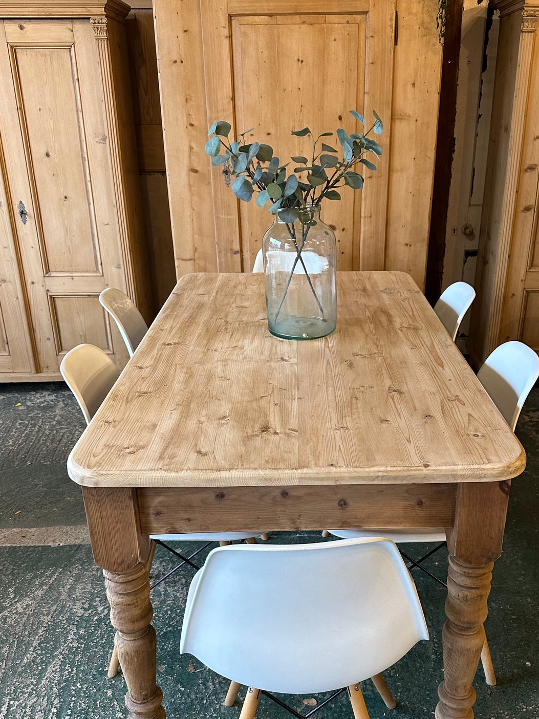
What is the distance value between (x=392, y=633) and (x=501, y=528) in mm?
362

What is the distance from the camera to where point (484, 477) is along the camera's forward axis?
1.31 m

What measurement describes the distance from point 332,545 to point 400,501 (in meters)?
0.41

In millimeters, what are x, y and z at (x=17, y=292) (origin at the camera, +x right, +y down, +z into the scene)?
(-1320, -346, 3665)

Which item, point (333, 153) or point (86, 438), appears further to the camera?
point (333, 153)

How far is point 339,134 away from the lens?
1.89 meters

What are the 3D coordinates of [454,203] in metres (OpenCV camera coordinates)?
(1.06, -0.88, 3.88)

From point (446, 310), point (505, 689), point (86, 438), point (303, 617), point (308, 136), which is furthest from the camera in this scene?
point (308, 136)

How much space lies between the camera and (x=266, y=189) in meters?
1.85

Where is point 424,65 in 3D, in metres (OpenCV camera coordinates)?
(0.69, -1.30, 3.08)

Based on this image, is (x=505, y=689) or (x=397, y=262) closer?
(x=505, y=689)

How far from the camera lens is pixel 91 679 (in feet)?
6.15

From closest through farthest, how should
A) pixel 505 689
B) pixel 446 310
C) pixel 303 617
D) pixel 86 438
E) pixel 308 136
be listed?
pixel 303 617 < pixel 86 438 < pixel 505 689 < pixel 446 310 < pixel 308 136

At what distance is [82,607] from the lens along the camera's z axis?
7.10 feet

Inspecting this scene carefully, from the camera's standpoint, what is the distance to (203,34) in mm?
3073

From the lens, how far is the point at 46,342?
3.78m

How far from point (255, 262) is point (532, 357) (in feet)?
5.37

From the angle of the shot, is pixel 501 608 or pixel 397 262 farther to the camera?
pixel 397 262

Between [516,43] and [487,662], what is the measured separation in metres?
2.81

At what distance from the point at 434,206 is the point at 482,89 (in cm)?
64

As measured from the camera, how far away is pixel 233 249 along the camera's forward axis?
3.36m

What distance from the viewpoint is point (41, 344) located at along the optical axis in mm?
3784

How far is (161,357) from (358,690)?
1.05 metres
